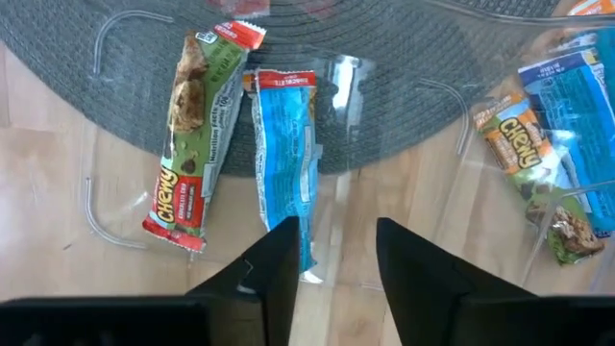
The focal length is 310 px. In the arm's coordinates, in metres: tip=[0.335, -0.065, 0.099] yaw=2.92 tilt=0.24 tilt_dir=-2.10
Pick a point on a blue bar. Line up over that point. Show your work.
Blue bar: pixel (286, 163)
Where the gripper would land: (319, 195)
Gap right in the picture ≈ -0.018 m
Gap up in the picture ≈ 0.018 m
Picture right, in the arm's axes = (cos(yaw), sin(yaw)) = (cos(2.92), sin(2.92)) = (-0.976, 0.220)
Picture up, in the arm's axes = (-sin(yaw), cos(yaw)) = (-0.220, -0.976)
Move = gap right · picture right + gap up · picture up = -0.018 · (-0.976, 0.220) + 0.018 · (-0.220, -0.976) = (0.014, -0.022) m
Goal = tip + move = (0.335, -0.065) + (0.014, -0.022) = (0.349, -0.087) m
Distance to move = √(0.014² + (-0.022)²) = 0.026 m
Lined up before moving (within 0.02 m)? 0.026 ≥ 0.02, so no
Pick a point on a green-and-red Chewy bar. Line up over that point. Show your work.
Green-and-red Chewy bar: pixel (197, 135)
Where the gripper would land: (319, 195)
Gap right in the picture ≈ -0.065 m
Gap up in the picture ≈ 0.034 m
Picture right, in the arm's axes = (cos(yaw), sin(yaw)) = (cos(2.92), sin(2.92)) = (-0.976, 0.220)
Picture up, in the arm's axes = (-sin(yaw), cos(yaw)) = (-0.220, -0.976)
Move = gap right · picture right + gap up · picture up = -0.065 · (-0.976, 0.220) + 0.034 · (-0.220, -0.976) = (0.056, -0.047) m
Goal = tip + move = (0.335, -0.065) + (0.056, -0.047) = (0.391, -0.112) m
Distance to move = √(0.056² + (-0.047)²) = 0.073 m
Lined up before moving (within 0.02 m)? 0.073 ≥ 0.02, so no
